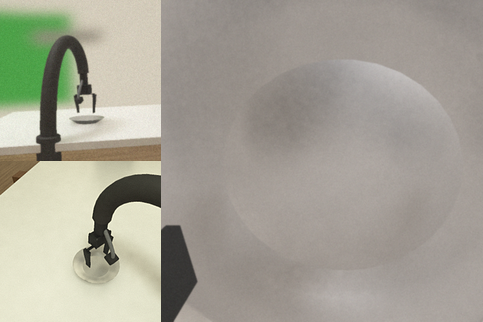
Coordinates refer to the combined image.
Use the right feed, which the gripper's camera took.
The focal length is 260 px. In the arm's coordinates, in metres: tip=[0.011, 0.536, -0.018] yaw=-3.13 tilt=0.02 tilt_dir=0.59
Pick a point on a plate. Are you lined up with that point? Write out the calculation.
Plate: at (343, 150)
Where the gripper would land: (343, 179)
Offset right in the picture ≈ -0.001 m
Offset up in the picture ≈ 0.014 m
Picture right, in the arm's axes = (cos(yaw), sin(yaw)) = (cos(-3.13), sin(-3.13)) = (-1.000, -0.012)
Picture up, in the arm's axes = (-sin(yaw), cos(yaw)) = (0.012, -1.000)
Move = offset right × picture right + offset up × picture up = -0.001 × (-1.000, -0.012) + 0.014 × (0.012, -1.000) = (0.001, -0.014) m
New position = tip + move = (0.011, 0.536) + (0.001, -0.014) = (0.012, 0.522) m
Distance to move = √(0.001² + (-0.014)²) = 0.014 m
Lined up (within 0.02 m)? 0.014 < 0.02, so yes
